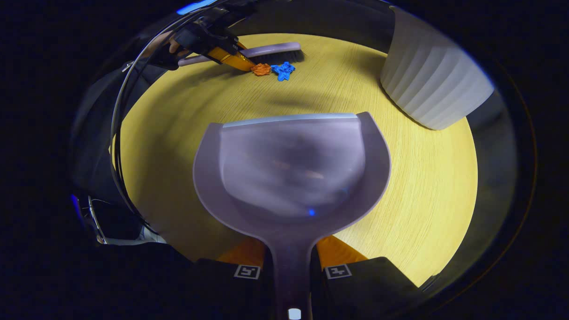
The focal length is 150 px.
What's the length of the vector from the surface at x=315, y=173 to the surface at x=246, y=259?

4.6 inches.

How far from the camera would you say the surface at x=315, y=173 is?

6.3 inches.

The surface at x=198, y=98 — depth?

10.1 inches.

What's the range from the camera to the surface at x=370, y=170?

5.4 inches.

Estimate, in the real 3D scene, the distance from the surface at x=343, y=118 to the surface at x=204, y=97.

10.7 inches.

Quick one: depth of the surface at x=204, y=97?

10.0 inches.

